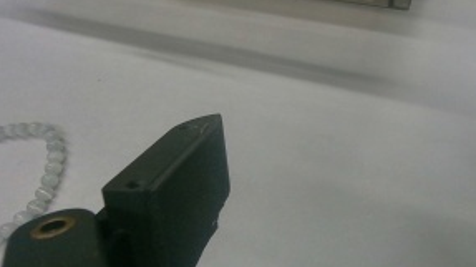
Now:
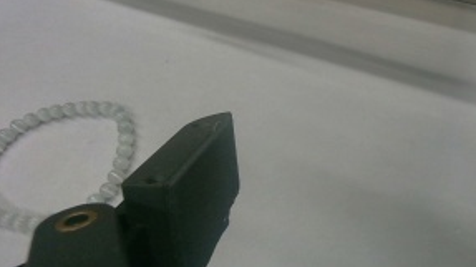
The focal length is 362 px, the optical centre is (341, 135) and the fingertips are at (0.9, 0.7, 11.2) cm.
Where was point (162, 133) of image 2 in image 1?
[93, 148]
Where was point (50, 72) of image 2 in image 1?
out of view
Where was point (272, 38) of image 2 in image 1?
[202, 52]
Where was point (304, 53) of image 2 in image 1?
[232, 64]
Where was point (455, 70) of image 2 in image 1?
[373, 69]
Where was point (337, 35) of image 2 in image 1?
[264, 45]
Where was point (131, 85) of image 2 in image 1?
[63, 105]
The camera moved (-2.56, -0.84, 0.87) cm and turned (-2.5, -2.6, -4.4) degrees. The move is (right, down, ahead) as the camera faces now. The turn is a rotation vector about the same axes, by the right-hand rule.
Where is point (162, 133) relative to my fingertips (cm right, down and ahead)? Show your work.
In image 1: (93, 148)
Lens distortion: small
With the camera's turn undone = (93, 148) rotated by (2.5, 2.6, 4.4) degrees = (117, 114)
Parallax in x = 117 - 162 = -45 px
Pixels from centre = 117 - 341 = -224 px
Depth = (focal length · move right - pixels from centre · move ahead) / parallax = (362 · (-2.56) - (-224) · 0.87) / (-45) = (-926.72 - (-194.88)) / (-45) = -731.84 / (-45) = 16.3 cm
Right of the camera = (x - centre x) · depth / focal length = (162 - 341) · 16.3 / 362 = -8.1 cm
Down from the camera = (y - centre y) · depth / focal length = (133 - 135) · 16.3 / 362 = -0.1 cm
Offset = (right, down, depth) - fingertips = (-8.1, -0.1, 16.3) - (0.9, 0.7, 11.2) = (-9.0, -0.8, 5.1) cm
Is that point where the fingertips would close? no
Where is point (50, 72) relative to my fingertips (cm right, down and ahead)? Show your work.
In image 1: out of view, so can't triangulate
Depth ≈ 17.6 cm
Right of the camera ≈ -14.3 cm
Down from the camera ≈ -3.1 cm
Offset = (right, down, depth) - fingertips = (-14.3, -3.1, 17.6) - (0.9, 0.7, 11.2) = (-15.2, -3.8, 6.4) cm
Is that point where the fingertips would close? no
